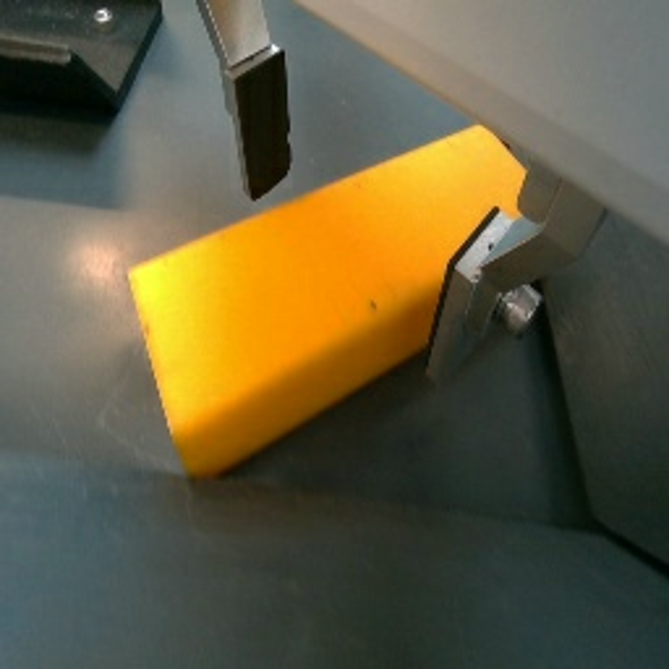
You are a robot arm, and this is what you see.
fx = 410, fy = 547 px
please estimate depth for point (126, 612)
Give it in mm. Close to 79mm.
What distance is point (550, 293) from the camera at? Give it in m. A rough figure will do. Close to 0.16m.
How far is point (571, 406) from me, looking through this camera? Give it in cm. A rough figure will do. About 14cm from the camera.
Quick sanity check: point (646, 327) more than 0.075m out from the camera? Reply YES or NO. YES
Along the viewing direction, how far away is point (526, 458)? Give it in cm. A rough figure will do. 14cm, roughly.
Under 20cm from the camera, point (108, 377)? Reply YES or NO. YES
